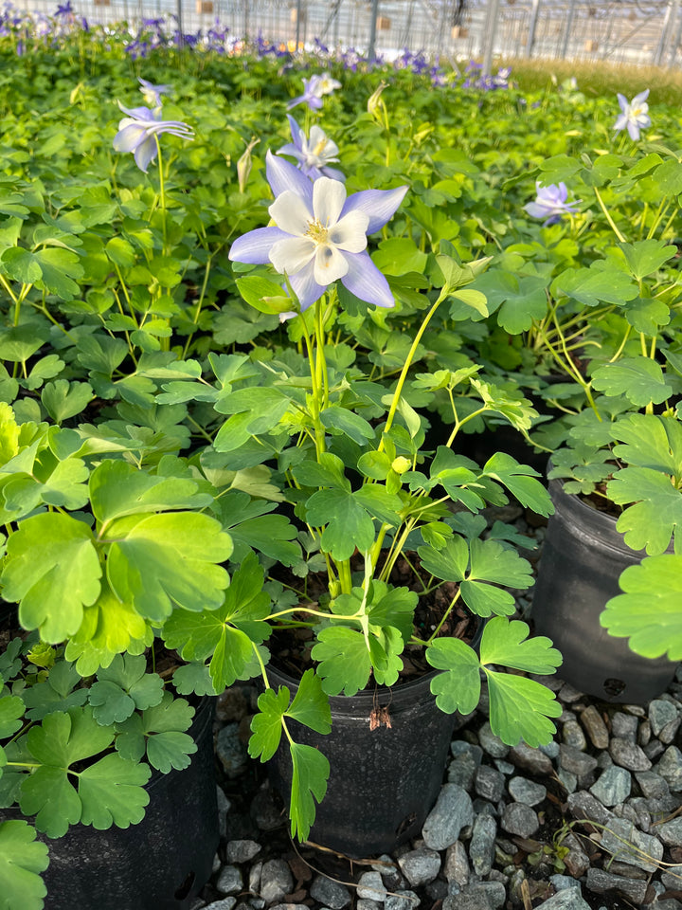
Operator: Would you say the columbine flower @ (320, 235) or the blue flower in background @ (145, 134) is farther from the camera?
Robot: Probably the blue flower in background.
Operator: is the camera less than 200 mm away from the light blue petal @ (375, 206)
Answer yes or no.
Robot: no
Operator: What depth does the camera see the gray stone @ (447, 817) at?
Robot: Somewhere near 709 mm.
Operator: Which lies at the greater depth: pixel (586, 777) or the black plastic pot @ (372, 766)?
Robot: Pixel (586, 777) is the farther one.
Operator: dist the blue flower in background @ (145, 134) to the columbine flower @ (320, 235)?
Robot: Around 308 mm, point to point.
Operator: Quick sanity check: the light green leaf @ (168, 562) more than 220 mm out from the camera? Answer yes or no.
Robot: yes
Operator: Please tell me the depth of pixel (644, 615) as seen from the camera.
Robot: 449 mm or so.
